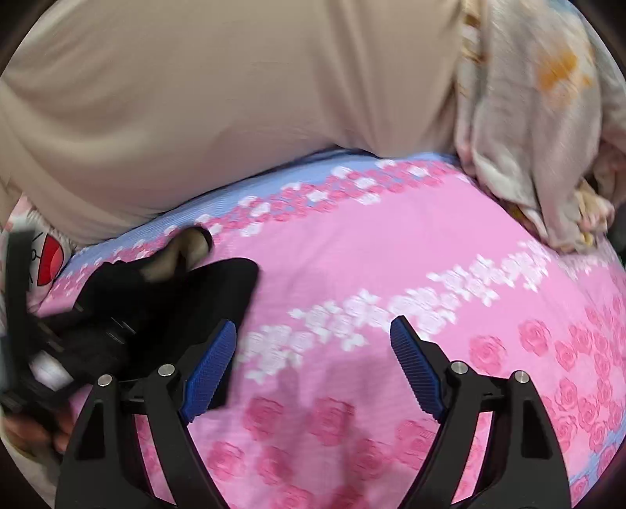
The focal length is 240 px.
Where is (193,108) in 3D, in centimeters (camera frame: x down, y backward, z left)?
(-24.8, -31.7, 19.9)

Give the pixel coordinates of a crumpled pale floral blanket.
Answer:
(528, 137)

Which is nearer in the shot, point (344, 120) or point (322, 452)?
point (322, 452)

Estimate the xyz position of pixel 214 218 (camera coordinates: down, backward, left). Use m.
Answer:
(-0.072, -0.441, 0.190)

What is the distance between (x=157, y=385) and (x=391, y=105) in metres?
0.478

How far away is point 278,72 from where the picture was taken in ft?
1.019

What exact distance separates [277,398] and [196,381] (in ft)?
0.394

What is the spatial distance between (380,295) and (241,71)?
38.6cm

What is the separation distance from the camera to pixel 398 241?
0.908 ft

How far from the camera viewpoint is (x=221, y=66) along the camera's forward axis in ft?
0.914

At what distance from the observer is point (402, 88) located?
0.334 metres

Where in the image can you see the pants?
(188,297)

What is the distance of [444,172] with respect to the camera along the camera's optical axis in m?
0.376

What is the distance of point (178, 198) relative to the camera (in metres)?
0.481

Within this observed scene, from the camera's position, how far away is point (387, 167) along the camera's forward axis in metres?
0.423

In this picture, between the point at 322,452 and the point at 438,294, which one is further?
the point at 438,294

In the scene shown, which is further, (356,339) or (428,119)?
(428,119)

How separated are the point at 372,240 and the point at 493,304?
161 millimetres

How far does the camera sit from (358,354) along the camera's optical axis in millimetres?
182

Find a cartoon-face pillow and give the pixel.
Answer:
(49, 258)
